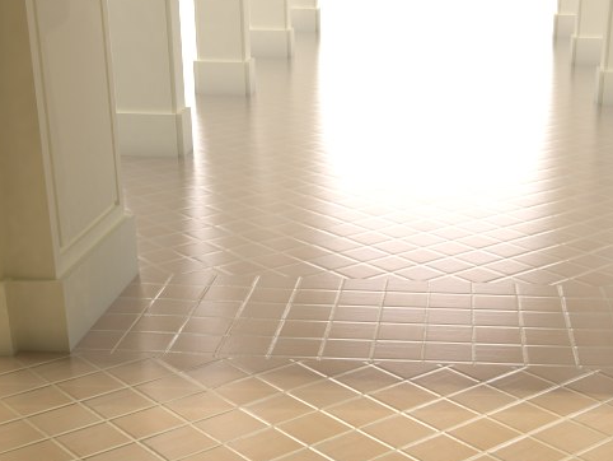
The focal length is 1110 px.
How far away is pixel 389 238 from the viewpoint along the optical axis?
876cm

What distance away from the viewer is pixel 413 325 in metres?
6.92

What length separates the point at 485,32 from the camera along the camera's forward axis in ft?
74.6

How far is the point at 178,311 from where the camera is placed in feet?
23.7

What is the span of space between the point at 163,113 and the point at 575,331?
5.95 metres

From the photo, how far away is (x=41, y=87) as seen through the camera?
20.7ft

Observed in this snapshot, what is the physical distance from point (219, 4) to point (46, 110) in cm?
892

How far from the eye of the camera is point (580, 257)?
27.0 ft

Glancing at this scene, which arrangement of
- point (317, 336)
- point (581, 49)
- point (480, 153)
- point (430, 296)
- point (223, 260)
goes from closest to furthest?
point (317, 336) < point (430, 296) < point (223, 260) < point (480, 153) < point (581, 49)

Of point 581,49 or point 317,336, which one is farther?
point 581,49

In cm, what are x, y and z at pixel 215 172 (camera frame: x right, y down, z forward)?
(-86, -54, 1096)

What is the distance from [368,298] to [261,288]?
0.75 metres

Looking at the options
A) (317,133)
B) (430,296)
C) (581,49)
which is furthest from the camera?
(581,49)

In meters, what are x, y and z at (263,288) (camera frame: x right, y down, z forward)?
(-0.29, 0.40, 7.64)

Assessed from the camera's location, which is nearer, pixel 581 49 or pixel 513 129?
pixel 513 129

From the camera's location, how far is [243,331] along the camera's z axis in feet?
22.5

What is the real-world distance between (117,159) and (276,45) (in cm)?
1153

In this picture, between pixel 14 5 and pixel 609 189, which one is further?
pixel 609 189

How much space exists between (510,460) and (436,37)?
1740 centimetres

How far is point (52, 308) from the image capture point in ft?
21.4

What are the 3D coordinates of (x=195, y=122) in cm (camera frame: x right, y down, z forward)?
(-127, -122, 1340)

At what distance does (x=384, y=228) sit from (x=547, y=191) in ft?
6.52

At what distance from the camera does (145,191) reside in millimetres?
10249
